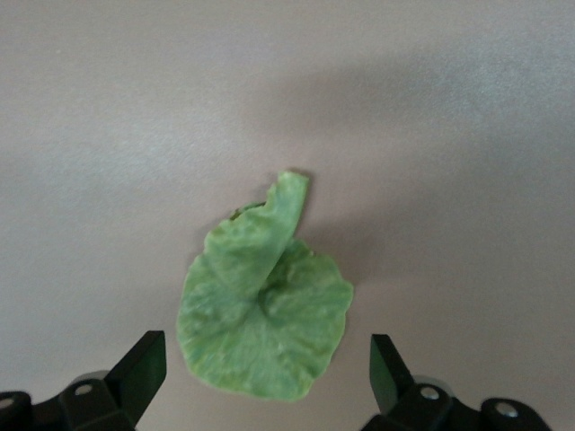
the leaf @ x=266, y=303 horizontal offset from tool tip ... left 0.2 inches
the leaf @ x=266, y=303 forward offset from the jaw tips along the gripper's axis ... 2.0 inches
